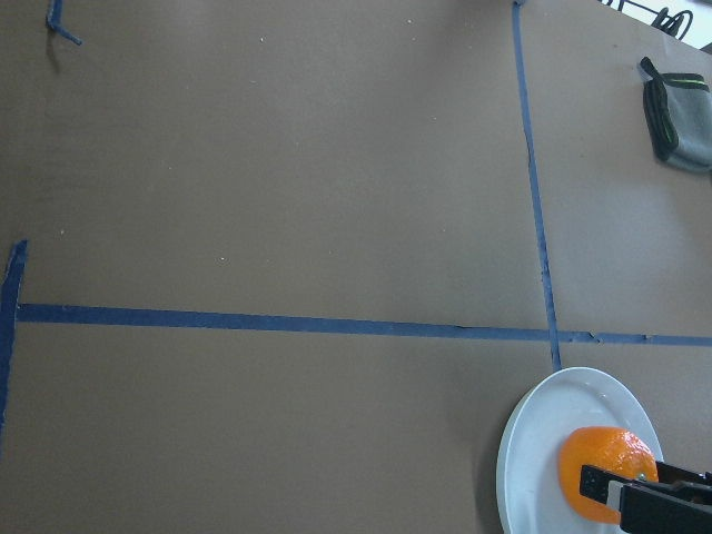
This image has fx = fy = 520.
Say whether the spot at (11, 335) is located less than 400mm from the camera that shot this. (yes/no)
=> yes
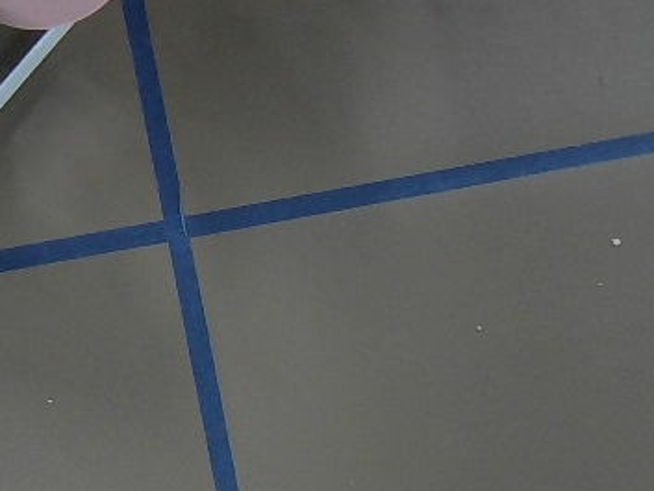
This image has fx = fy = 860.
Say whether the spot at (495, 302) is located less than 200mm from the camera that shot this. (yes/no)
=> no
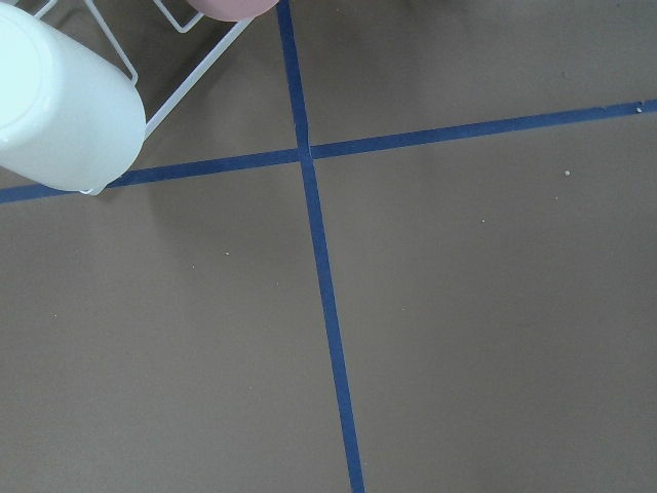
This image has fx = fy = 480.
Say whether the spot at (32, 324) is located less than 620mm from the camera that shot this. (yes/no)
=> yes
